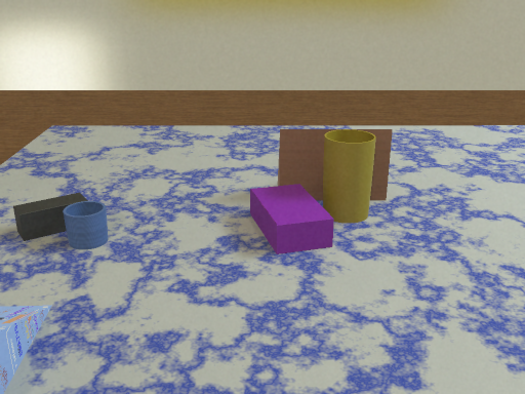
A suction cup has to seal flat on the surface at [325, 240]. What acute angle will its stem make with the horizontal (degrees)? 0 degrees
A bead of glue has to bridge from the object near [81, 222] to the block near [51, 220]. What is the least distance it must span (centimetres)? 1.2 cm
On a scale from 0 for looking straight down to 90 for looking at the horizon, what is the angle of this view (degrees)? 68 degrees
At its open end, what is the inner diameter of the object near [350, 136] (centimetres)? 3.9 cm
